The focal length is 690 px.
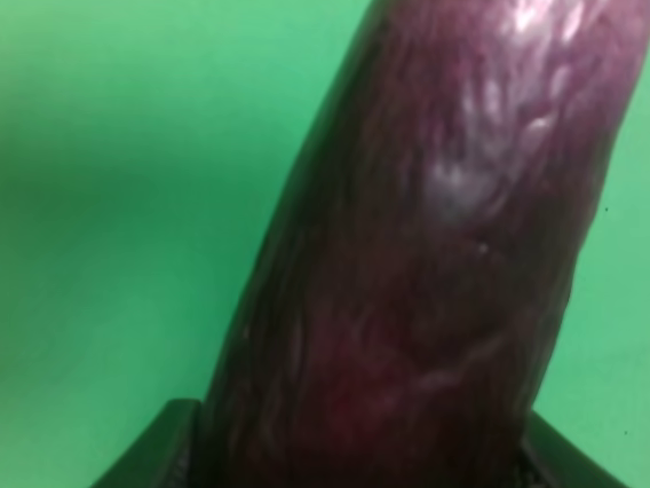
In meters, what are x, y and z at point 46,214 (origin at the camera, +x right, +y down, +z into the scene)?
(-0.107, -0.011, 0.264)

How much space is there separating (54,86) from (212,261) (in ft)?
0.292

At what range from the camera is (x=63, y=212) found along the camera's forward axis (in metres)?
0.265

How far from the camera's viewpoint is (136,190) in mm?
270

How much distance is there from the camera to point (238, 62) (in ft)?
0.902

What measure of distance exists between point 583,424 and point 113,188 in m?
0.225

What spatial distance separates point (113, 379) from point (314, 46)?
0.509 ft

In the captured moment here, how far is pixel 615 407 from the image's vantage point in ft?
1.024

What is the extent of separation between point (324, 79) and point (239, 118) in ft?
0.125

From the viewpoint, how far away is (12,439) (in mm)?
266

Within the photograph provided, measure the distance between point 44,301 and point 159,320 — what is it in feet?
0.144

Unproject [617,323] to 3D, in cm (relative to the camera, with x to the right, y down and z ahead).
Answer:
(12.9, 3.5, 31.0)

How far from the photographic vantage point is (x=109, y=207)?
26.9cm

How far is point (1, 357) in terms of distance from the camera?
0.264 m

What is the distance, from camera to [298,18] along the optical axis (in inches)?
10.96

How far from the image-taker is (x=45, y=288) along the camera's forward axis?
0.265 metres

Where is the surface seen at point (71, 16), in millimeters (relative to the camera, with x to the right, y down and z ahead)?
(-96, -86, 262)

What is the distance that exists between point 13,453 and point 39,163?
11.3cm
